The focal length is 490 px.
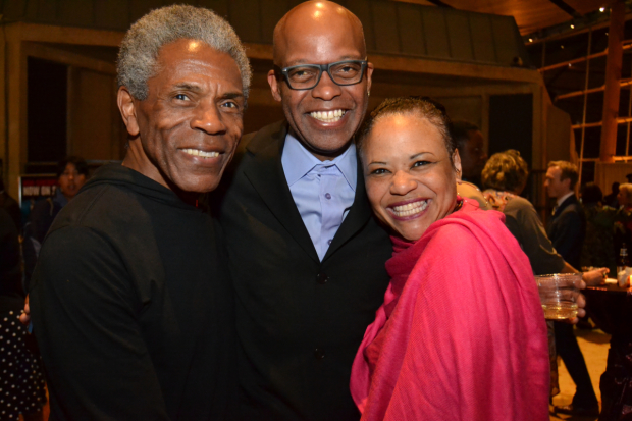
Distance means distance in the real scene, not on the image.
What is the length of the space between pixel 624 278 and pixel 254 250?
7.67 ft

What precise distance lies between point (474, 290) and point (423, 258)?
17 cm

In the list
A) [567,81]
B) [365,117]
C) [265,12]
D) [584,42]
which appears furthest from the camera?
[567,81]

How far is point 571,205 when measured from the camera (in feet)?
16.6

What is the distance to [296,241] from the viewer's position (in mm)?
1710

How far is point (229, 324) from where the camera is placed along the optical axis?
149 centimetres

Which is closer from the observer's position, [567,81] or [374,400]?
[374,400]

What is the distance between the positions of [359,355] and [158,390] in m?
0.71

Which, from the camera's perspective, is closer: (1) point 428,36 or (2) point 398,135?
(2) point 398,135

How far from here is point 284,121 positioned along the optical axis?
2031 mm

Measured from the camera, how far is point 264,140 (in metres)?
1.99

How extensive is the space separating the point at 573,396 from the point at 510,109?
6.68m

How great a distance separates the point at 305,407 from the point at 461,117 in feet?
29.8

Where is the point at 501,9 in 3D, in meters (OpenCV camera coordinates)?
(3.80, -4.13, 10.01)

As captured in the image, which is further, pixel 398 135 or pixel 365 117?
pixel 365 117

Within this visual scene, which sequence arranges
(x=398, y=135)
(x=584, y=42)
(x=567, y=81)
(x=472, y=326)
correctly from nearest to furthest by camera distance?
(x=472, y=326) → (x=398, y=135) → (x=584, y=42) → (x=567, y=81)

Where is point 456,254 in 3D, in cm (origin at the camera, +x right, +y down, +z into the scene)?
(37, 12, 128)

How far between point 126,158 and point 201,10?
483 millimetres

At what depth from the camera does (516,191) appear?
13.6 ft

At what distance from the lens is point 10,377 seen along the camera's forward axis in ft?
10.5

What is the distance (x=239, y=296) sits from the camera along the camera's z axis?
173 centimetres

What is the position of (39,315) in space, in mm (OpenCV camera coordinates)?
(-620, 235, 1091)

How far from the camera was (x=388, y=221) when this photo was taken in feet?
5.27
